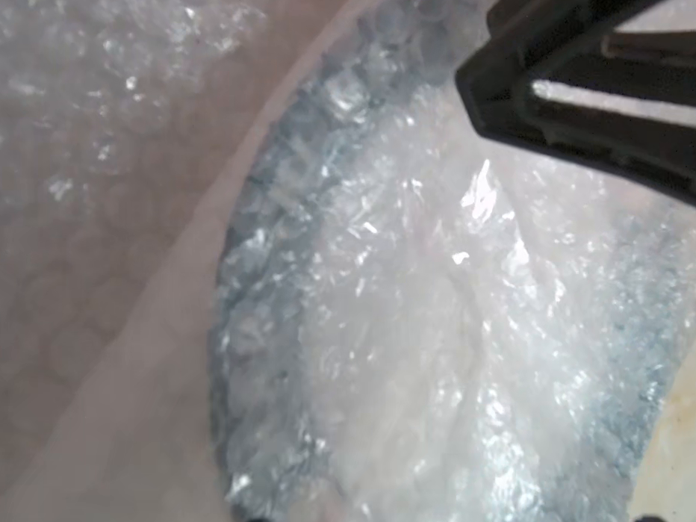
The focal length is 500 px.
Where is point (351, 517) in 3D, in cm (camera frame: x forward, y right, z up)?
(14.9, 0.2, -7.0)

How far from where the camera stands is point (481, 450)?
6.41 inches

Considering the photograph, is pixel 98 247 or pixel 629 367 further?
pixel 629 367

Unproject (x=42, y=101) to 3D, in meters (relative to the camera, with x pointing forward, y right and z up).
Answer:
(0.126, -0.064, 0.033)

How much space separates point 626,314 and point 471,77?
0.458ft

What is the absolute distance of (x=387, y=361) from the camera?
15.2 cm

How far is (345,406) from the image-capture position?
5.84 inches

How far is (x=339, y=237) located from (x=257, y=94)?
4.1 centimetres

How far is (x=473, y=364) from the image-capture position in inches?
6.31

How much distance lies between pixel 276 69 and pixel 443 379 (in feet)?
0.322

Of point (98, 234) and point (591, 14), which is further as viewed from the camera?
point (98, 234)

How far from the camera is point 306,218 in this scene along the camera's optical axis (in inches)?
5.70

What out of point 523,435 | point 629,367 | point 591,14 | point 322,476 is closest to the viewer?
point 591,14

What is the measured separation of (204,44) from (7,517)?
11.0 centimetres

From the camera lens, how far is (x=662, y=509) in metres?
0.201

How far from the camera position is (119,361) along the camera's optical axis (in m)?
0.132

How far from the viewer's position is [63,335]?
0.129 m

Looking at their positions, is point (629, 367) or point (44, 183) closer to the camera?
point (44, 183)

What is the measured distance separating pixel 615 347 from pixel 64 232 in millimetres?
184

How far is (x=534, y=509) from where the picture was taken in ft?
0.563

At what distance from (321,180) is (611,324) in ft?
0.417

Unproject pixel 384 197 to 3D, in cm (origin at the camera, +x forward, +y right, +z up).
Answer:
(15.1, 1.2, 1.8)

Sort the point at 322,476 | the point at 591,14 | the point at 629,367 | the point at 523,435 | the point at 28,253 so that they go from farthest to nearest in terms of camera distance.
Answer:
the point at 629,367, the point at 523,435, the point at 322,476, the point at 28,253, the point at 591,14
